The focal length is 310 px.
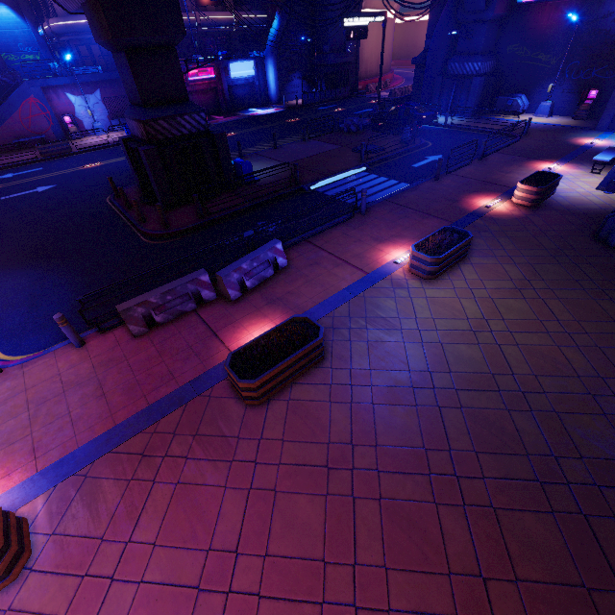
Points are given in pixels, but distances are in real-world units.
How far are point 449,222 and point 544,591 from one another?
11139mm

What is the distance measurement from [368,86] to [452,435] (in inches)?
1918

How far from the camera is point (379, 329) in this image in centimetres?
804

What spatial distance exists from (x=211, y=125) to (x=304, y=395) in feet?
111

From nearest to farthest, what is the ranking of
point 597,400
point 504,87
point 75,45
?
point 597,400
point 504,87
point 75,45

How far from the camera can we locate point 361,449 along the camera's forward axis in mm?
5730

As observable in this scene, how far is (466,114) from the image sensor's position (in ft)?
86.9

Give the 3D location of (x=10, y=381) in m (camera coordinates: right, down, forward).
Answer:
(-7.20, 1.80, 7.44)

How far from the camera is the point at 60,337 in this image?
8.80 m

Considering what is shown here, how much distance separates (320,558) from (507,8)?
3594 cm

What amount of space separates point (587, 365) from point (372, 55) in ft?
167

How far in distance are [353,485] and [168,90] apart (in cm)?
1670

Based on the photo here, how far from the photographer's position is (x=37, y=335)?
29.3ft

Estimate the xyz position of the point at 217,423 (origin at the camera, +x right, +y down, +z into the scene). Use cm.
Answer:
(-184, 237, 630)

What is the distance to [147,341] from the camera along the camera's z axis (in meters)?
8.20

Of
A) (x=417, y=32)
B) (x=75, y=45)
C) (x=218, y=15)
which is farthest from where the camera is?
(x=417, y=32)

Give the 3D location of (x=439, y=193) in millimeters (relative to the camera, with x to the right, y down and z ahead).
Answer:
(6224, -5364, 14484)

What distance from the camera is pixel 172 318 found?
8773 mm

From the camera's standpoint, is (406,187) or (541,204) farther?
(406,187)

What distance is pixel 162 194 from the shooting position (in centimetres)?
1446

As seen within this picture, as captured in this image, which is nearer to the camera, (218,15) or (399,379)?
(399,379)

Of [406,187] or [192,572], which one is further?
[406,187]

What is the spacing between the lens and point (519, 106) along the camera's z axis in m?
25.2
